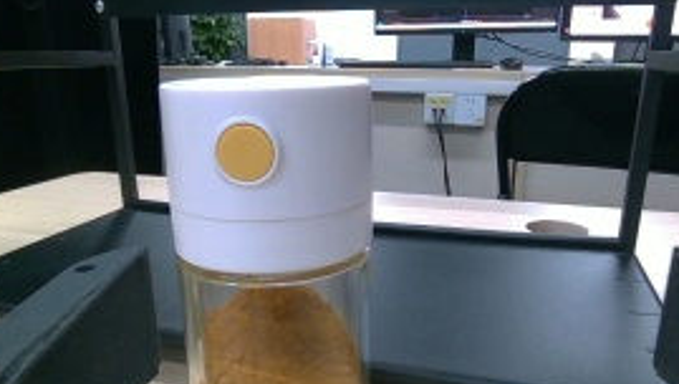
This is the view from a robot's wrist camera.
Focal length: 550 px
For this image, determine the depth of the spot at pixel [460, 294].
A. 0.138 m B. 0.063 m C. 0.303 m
C
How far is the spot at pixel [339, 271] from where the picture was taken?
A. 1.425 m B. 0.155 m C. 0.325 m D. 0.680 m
B
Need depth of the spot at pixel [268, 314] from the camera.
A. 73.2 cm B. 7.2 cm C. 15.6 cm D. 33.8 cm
C
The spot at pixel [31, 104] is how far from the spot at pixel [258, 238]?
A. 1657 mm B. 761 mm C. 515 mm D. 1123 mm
A
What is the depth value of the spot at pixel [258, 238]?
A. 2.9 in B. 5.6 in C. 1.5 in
B
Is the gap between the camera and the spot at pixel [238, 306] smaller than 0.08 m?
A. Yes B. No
B
